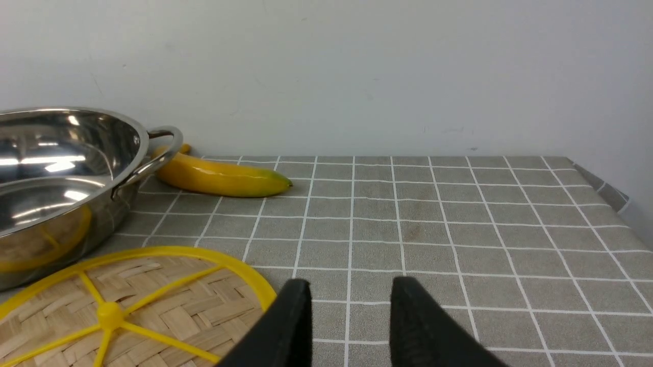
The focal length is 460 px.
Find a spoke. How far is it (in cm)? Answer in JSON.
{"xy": [180, 282], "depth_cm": 34.4}
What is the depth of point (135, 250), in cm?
40.3
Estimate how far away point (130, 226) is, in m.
0.459
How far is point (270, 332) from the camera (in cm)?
8.7
